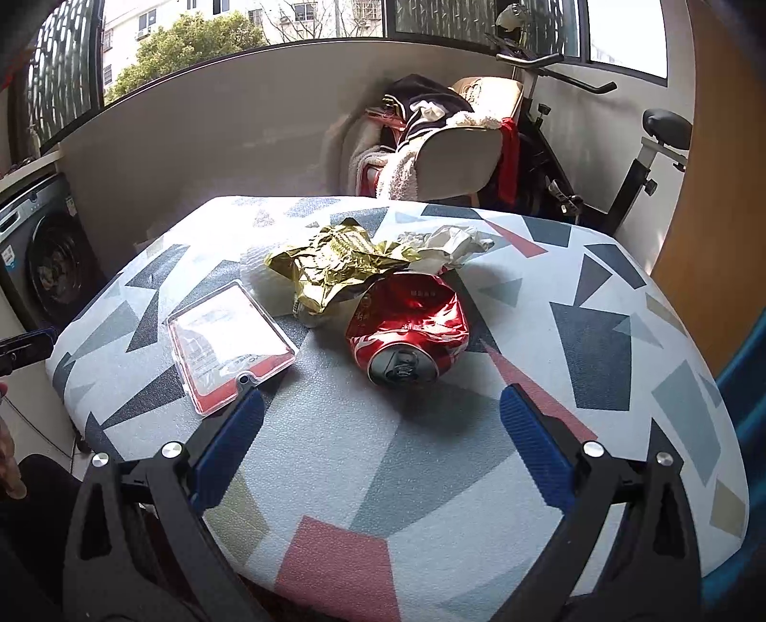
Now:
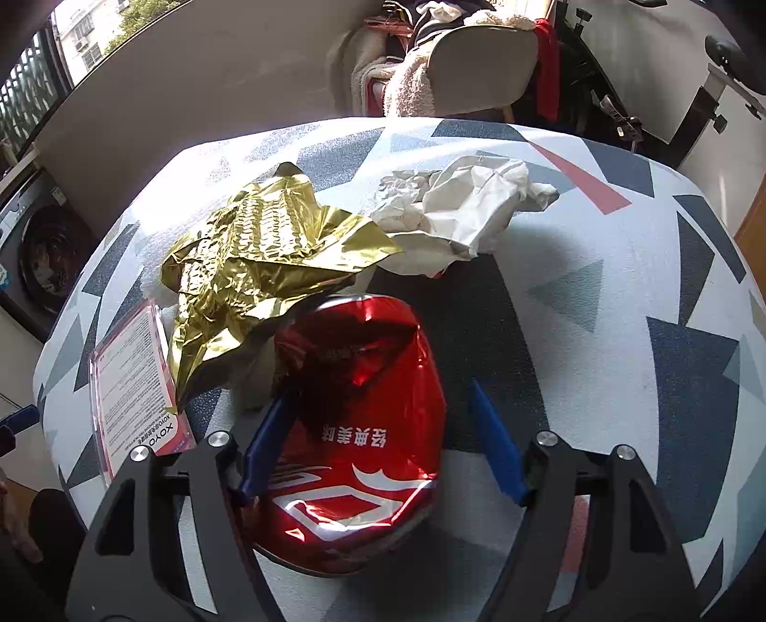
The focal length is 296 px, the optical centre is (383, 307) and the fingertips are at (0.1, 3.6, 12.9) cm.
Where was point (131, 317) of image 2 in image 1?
[216, 293]
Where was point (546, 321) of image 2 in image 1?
[488, 302]
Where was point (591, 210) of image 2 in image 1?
[518, 255]
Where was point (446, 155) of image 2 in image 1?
[432, 226]
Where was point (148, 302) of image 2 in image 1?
[236, 284]
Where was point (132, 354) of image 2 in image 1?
[219, 315]
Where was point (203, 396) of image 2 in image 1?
[297, 333]
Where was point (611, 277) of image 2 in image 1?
[528, 285]
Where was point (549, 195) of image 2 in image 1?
[489, 244]
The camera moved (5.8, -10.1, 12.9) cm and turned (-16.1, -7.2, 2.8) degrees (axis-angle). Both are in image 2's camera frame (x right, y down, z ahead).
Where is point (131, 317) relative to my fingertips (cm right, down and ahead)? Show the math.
Match in image 1: (216, 293)
Lens distortion: too large to triangulate
Depth by eye ≈ 18.8 cm
Right of the camera ≈ -22.0 cm
Down from the camera ≈ 1.0 cm
Offset = (right, down, depth) − fingertips = (-22.0, 1.0, 18.8) − (0.1, 3.6, 12.9) = (-22.1, -2.6, 5.9) cm
Is that point where the fingertips would close? no
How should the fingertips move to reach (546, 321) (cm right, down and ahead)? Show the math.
Match in image 1: (488, 302)
Lens distortion: large, but it mostly cancels out here
With the camera's turn undone = (488, 302) rotated by (16.1, 7.2, -2.8) degrees = (536, 206)
Shift in y = 206 − 321 = -115 px
Pixels from centre = 206 − 307 = -101 px
Depth = (focal length × move down − pixels from centre × move ahead) ÷ shift = (296 × (-10.1) − (-101) × 12.9) ÷ (-115) = (-2989.6 − (-1302.9)) ÷ (-115) = -1686.7 ÷ (-115) = 14.7 cm
Right of the camera ≈ 9.1 cm
Down from the camera ≈ 0.8 cm
Offset = (right, down, depth) − fingertips = (9.1, 0.8, 14.7) − (0.1, 3.6, 12.9) = (9.0, -2.8, 1.8) cm
Is that point where the fingertips would close? no
